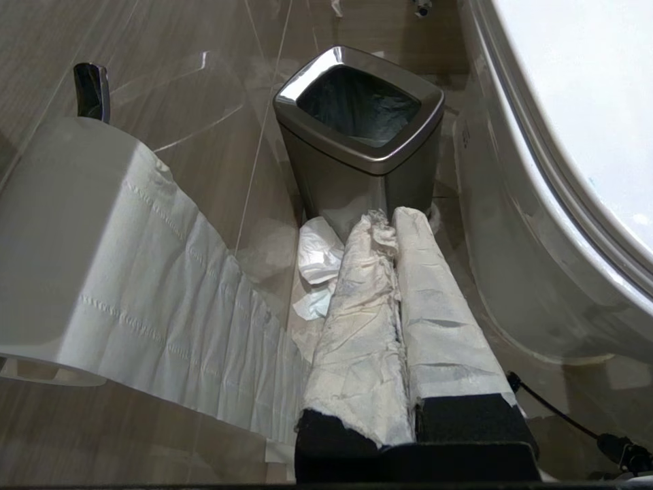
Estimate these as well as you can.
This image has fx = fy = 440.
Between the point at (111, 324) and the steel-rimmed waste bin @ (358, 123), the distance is 63 centimeters.
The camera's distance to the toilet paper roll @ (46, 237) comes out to 17 centimeters.
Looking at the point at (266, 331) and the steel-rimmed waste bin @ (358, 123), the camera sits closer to the point at (266, 331).
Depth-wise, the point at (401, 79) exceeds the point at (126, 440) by 31 centimeters.
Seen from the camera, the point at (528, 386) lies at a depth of 68 centimeters.
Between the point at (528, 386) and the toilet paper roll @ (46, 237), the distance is 70 centimeters.
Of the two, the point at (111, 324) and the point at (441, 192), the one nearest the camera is the point at (111, 324).
